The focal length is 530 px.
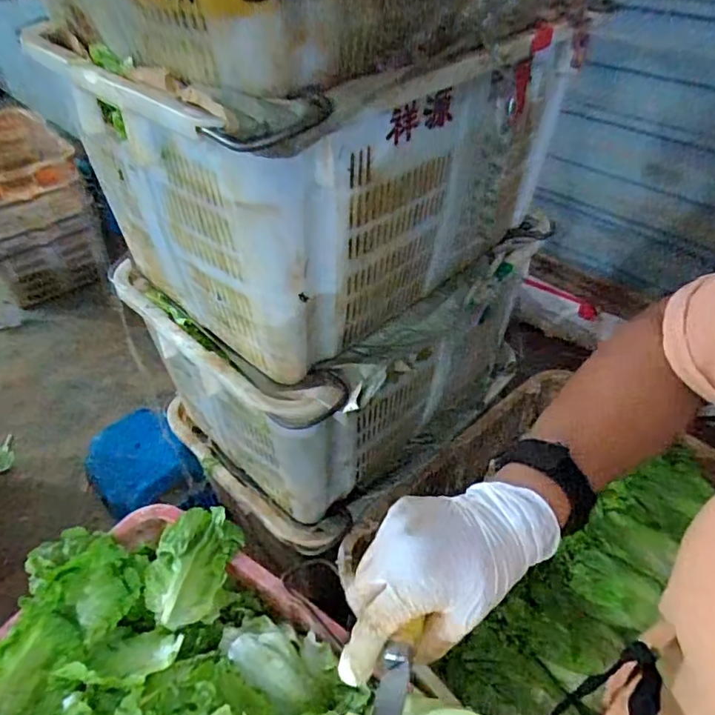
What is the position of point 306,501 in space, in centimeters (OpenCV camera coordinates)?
(-8.1, 22.8, 83.9)

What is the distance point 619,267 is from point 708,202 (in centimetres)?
20.8

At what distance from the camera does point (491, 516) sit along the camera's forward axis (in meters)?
0.327

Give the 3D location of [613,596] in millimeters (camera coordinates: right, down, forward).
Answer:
(446, 416, 931)

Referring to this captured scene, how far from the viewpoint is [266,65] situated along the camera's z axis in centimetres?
40.5

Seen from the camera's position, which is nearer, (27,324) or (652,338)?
(652,338)

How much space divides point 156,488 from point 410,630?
3.645 feet

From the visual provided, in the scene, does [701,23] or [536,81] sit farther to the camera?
[701,23]

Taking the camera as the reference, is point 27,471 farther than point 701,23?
Yes

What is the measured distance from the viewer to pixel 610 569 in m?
0.938

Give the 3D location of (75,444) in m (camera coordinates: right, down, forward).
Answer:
(-0.836, 0.259, 1.556)

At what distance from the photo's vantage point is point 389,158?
1.797 feet

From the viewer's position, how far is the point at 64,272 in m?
1.990

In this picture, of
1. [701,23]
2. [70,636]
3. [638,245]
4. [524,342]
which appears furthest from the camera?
[524,342]

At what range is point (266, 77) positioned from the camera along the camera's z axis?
1.341 ft

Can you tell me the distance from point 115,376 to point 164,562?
3.946ft

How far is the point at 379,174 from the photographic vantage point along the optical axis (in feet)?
1.810

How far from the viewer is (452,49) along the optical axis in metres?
0.521

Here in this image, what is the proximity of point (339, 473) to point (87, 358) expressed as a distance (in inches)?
58.34

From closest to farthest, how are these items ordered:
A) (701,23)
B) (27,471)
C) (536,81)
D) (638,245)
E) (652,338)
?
(652,338), (536,81), (701,23), (638,245), (27,471)

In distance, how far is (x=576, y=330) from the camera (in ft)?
6.058

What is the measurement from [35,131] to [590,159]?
2.163 metres

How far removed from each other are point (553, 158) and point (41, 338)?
1.854 meters
